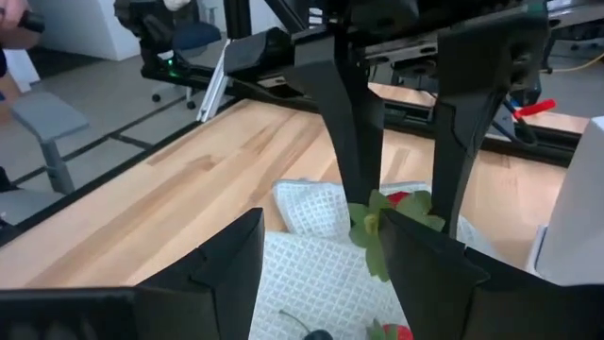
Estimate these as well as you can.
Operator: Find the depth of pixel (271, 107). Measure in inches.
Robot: 21.8
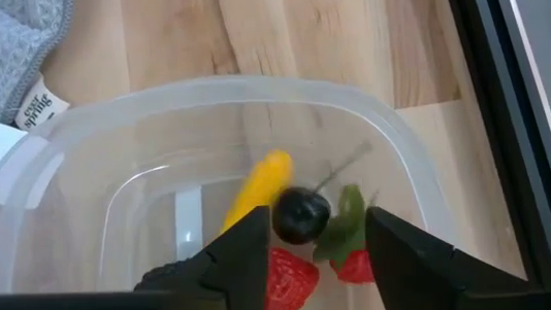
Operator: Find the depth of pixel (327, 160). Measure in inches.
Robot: 6.7
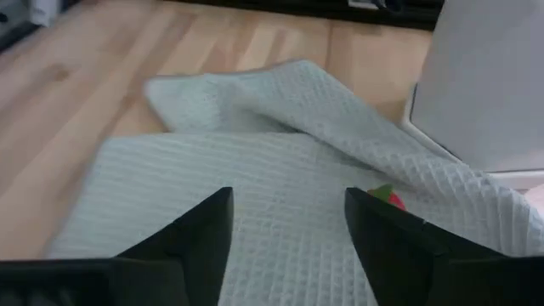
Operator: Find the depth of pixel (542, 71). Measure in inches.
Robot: 5.6
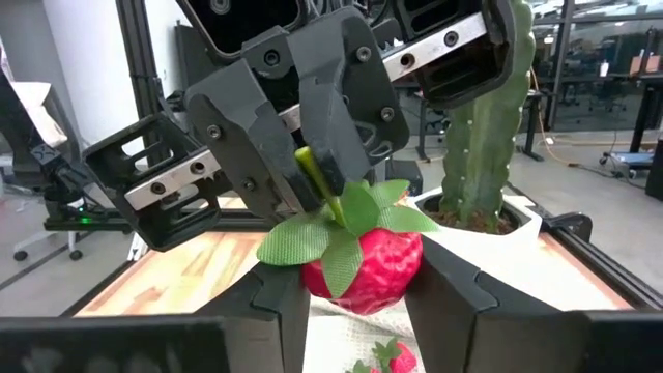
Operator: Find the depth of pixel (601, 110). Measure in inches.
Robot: 165.6
